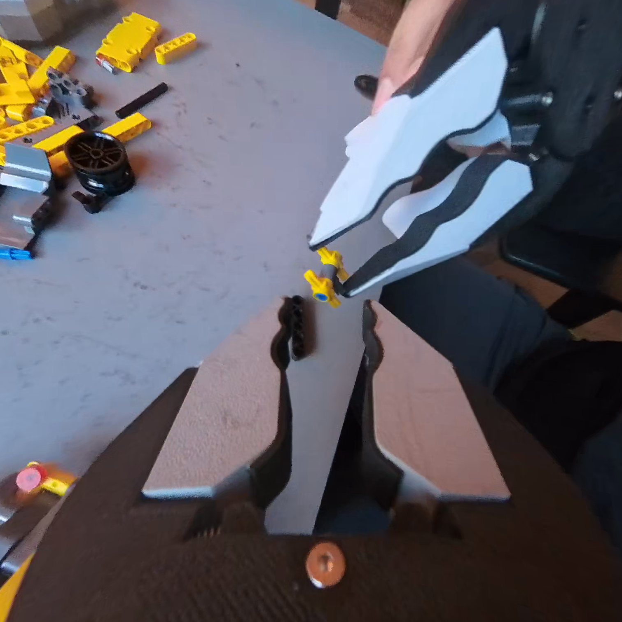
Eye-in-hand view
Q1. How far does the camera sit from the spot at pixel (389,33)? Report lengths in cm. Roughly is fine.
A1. Roughly 159 cm from the viewpoint.

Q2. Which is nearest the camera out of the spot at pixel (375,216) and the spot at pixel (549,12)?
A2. It's the spot at pixel (549,12).

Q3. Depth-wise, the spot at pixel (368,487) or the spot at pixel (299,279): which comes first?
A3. Closer: the spot at pixel (368,487)

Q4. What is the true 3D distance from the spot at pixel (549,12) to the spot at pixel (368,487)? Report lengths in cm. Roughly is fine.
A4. Best guess: 17 cm.

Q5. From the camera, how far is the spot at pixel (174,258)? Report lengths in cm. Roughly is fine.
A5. Depth: 21 cm.

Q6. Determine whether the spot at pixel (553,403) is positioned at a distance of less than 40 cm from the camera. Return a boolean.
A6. true

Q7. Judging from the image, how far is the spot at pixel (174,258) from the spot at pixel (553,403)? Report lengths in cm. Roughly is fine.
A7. About 30 cm.

